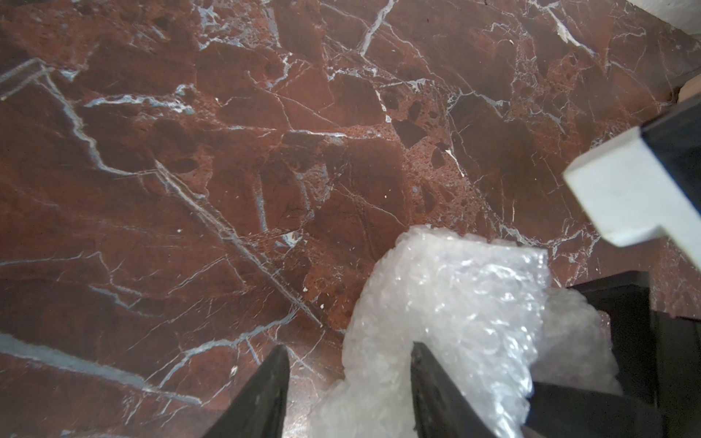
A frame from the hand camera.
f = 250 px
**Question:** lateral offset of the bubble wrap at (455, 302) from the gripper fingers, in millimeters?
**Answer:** 44 right

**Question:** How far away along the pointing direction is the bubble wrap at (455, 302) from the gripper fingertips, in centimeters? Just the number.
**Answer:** 1.4

